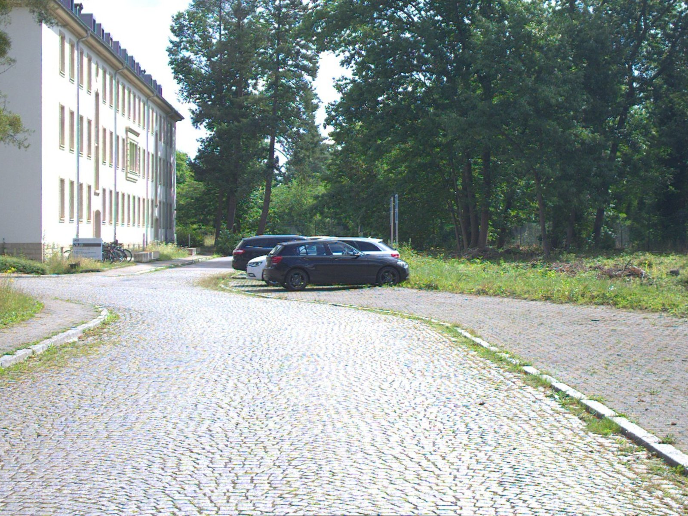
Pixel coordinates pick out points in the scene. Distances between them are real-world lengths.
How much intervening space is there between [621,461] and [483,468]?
141 centimetres

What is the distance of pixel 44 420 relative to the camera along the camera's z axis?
12488 mm

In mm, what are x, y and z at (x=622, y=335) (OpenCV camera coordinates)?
(4488, 1235, 23705)

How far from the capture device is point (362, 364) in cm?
1794

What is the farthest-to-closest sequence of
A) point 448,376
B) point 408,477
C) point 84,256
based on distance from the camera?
point 84,256
point 448,376
point 408,477

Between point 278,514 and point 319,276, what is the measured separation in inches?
1350

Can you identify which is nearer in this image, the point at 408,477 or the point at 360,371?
the point at 408,477

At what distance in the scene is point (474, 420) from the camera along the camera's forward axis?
497 inches

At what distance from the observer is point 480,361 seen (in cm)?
1924

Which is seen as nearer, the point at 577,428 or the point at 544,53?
the point at 577,428

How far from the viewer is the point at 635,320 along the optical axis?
88.6 ft

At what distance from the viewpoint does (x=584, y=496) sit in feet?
30.3

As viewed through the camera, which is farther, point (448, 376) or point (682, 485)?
point (448, 376)

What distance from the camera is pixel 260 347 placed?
20.1m

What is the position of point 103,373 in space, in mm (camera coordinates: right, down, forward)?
(-2733, 1298, 16753)

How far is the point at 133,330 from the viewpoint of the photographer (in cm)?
2454

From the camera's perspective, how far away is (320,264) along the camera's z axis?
140ft

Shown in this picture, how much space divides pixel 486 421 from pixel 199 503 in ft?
15.3

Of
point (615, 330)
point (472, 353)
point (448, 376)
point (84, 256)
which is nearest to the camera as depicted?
point (448, 376)

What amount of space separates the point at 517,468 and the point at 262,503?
2.34 meters

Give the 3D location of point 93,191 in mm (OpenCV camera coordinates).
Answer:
(-13302, -3487, 78189)

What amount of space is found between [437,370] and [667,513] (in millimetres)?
9030

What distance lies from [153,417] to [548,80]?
69.1m
